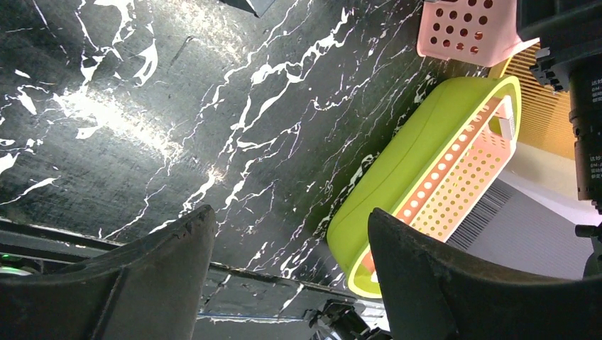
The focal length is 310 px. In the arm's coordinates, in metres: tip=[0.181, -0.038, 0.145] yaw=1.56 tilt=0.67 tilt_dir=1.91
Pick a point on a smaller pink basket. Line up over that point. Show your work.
Smaller pink basket: pixel (467, 33)
Where the gripper would land: (188, 110)
Offset right in the image ≈ 0.285 m
Offset up in the image ≈ 0.027 m
Image right, in the arm's axes = (cos(yaw), sin(yaw)) = (cos(1.56), sin(1.56)) = (0.011, 1.000)
Image up, in the arm's axes = (-sin(yaw), cos(yaw)) = (-1.000, 0.011)
Move = offset right * image right + offset up * image up = 0.285 * (0.011, 1.000) + 0.027 * (-1.000, 0.011) = (-0.024, 0.285) m
New position = tip + move = (0.181, -0.038) + (-0.024, 0.285) = (0.157, 0.247) m
Distance to move = sqrt((-0.024)^2 + 0.285^2) = 0.286 m
Lined up before the move (within 0.02 m)? 0.286 >= 0.02, so no
